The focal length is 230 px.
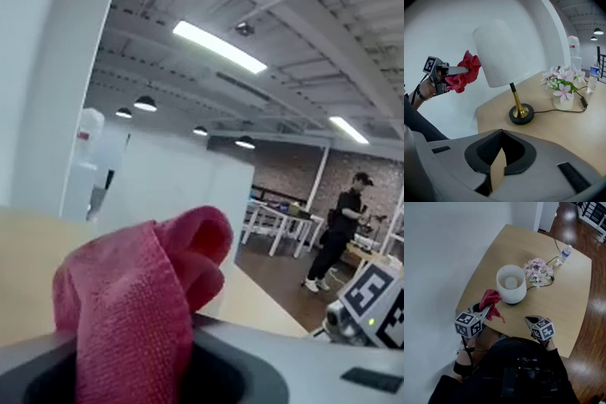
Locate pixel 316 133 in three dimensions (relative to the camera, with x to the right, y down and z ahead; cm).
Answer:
(291.1, -166.1, 569.7)

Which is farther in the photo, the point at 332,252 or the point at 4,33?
the point at 332,252

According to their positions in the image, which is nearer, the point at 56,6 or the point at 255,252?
the point at 56,6

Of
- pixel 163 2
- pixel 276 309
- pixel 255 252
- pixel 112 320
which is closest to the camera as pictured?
pixel 112 320

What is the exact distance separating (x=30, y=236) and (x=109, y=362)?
0.745m

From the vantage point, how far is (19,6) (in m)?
0.401

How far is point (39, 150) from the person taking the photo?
957 millimetres

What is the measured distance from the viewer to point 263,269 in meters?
3.486

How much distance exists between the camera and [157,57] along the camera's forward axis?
168.66 inches

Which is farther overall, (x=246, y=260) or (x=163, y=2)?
(x=246, y=260)

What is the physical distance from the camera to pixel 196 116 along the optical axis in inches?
223.89

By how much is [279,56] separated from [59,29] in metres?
3.503

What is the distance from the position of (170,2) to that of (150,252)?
354.0 centimetres

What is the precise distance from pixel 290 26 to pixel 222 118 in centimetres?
330.1

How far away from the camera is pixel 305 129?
19.227ft

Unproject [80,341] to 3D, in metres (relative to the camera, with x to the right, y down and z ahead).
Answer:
(-0.040, 0.051, 0.065)

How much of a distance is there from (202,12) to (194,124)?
324.8cm

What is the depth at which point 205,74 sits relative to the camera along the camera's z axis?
179.34 inches

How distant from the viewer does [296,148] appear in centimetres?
604.9

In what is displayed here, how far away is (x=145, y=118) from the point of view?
5192 millimetres

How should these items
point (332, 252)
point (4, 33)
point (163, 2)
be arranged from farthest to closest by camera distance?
point (332, 252) → point (163, 2) → point (4, 33)

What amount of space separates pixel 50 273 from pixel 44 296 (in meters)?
0.091

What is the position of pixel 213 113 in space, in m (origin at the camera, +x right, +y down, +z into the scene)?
(0.355, -2.212, 5.687)
